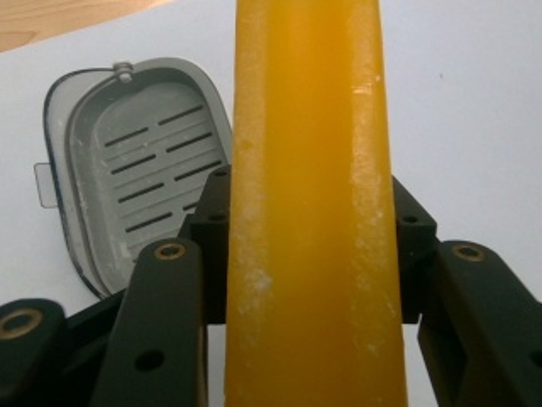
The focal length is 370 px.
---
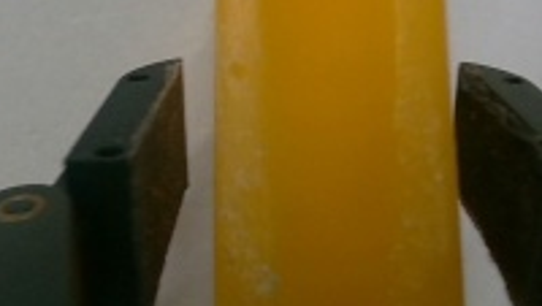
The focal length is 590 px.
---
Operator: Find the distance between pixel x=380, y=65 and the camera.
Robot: approx. 7.1 cm
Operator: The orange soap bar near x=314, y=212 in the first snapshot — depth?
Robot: approx. 7.4 cm
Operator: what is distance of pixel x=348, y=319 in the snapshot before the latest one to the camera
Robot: approx. 6.9 cm
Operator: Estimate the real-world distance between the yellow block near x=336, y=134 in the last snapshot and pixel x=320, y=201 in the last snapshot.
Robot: approx. 0.8 cm
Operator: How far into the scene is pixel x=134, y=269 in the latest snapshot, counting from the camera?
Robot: approx. 7.9 cm
